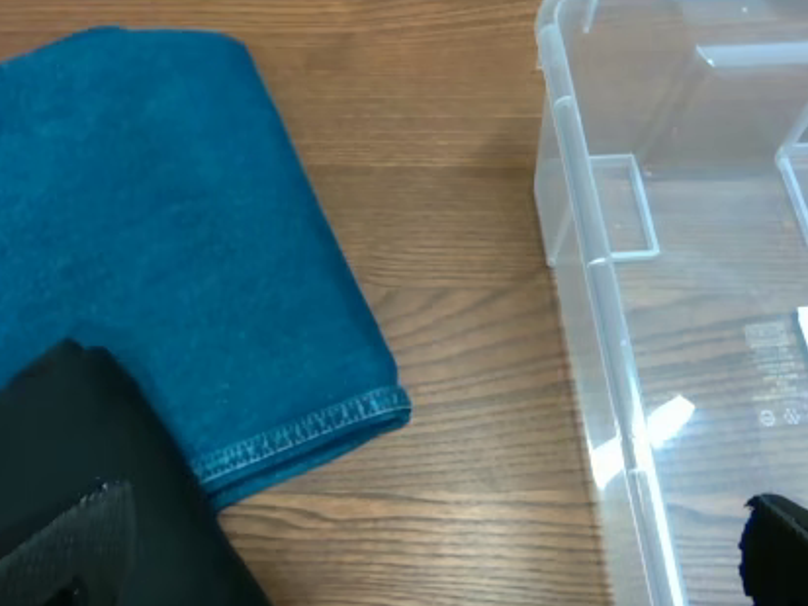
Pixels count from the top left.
Prompt: If the right half of the photo were blacked out, could you still see the part of the blue denim cloth located at (94, 214)?
A) no
B) yes
Response: B

Prompt: Which border of the frame, right or left, lies nearest the container located at (799, 155)?
A) right
B) left
Response: A

